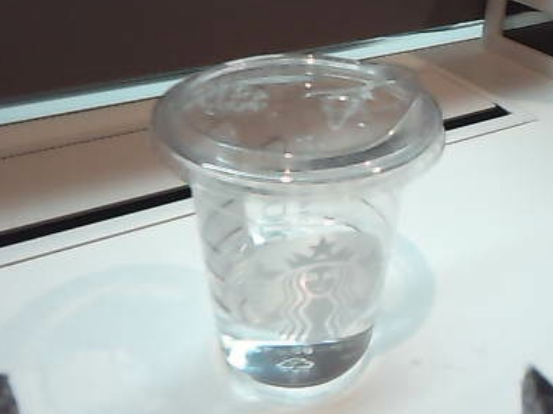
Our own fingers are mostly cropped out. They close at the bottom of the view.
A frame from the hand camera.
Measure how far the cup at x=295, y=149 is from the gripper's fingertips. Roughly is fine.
11 centimetres.
